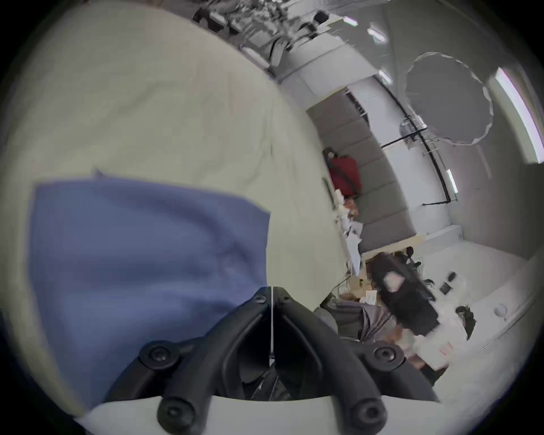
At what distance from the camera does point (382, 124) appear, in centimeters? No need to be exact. approx. 346 cm
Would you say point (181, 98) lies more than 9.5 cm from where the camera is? yes
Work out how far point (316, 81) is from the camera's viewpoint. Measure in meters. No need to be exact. approx. 2.08 m
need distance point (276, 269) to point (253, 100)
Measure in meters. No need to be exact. approx. 0.44 m
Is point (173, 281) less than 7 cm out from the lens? no
